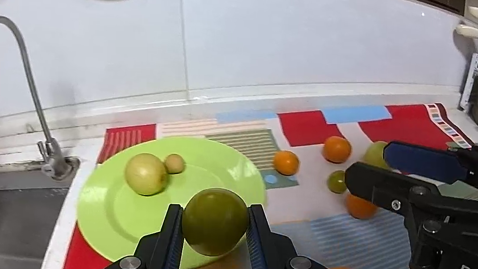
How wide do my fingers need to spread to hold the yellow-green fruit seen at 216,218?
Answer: 2.6 centimeters
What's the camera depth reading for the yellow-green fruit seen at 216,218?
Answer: 10.5 centimeters
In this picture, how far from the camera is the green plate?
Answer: 29.1 centimeters
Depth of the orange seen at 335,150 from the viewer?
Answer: 35.6 centimeters
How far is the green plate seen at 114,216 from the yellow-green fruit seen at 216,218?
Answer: 22.5 centimeters
